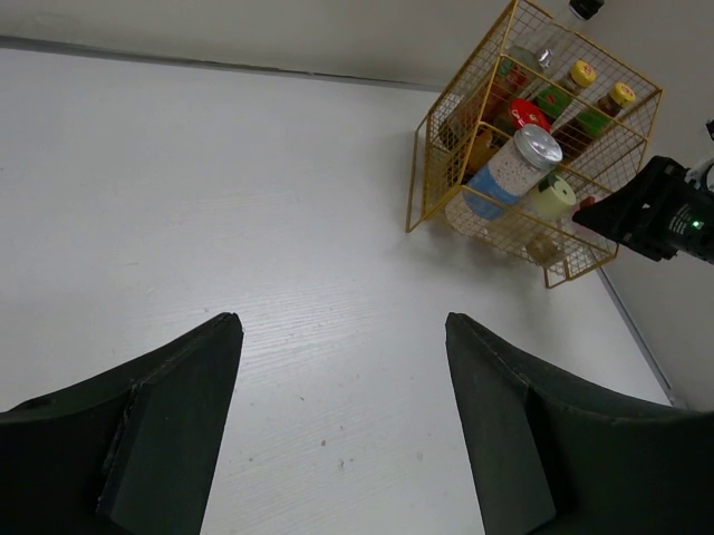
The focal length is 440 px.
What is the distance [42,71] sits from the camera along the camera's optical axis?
0.47m

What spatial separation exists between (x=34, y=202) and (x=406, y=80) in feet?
2.00

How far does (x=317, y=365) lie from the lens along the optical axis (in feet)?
1.48

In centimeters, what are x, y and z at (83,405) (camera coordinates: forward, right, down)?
(7.1, -4.6, 2.2)

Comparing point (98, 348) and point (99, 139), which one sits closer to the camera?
point (98, 348)

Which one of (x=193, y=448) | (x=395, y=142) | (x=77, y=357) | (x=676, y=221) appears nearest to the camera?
(x=193, y=448)

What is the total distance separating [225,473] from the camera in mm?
371

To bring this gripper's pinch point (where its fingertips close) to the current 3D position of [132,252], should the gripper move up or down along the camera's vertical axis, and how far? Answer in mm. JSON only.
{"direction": "up", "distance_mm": 37}

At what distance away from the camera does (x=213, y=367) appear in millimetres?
119

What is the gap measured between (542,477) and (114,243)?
0.44 m

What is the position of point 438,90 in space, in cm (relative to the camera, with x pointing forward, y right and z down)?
(78.5, 14.3, -33.1)

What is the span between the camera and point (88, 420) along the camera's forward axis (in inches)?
2.54

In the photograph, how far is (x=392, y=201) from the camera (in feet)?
1.98

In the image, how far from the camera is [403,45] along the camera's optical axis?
701 millimetres

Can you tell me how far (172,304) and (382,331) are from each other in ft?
0.74

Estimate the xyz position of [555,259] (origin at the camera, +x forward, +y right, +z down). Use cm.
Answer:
(60.7, 27.2, -2.1)

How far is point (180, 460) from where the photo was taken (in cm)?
9.8

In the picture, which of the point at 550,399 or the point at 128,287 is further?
the point at 128,287

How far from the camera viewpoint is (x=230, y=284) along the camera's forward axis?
17.70 inches

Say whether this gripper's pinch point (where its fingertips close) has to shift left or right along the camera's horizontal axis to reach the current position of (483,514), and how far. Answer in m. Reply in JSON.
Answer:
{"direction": "right", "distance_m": 0.036}

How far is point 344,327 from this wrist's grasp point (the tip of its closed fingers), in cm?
33.8

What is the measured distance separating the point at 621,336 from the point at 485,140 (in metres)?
0.40

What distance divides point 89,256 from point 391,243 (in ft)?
1.10

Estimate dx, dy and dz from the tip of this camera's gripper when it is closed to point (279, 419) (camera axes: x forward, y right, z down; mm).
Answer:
(261, -70, 121)

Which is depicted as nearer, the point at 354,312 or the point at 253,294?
the point at 253,294

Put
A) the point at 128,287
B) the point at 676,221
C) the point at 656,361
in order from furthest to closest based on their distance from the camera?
the point at 656,361
the point at 676,221
the point at 128,287

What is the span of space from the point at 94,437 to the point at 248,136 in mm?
529
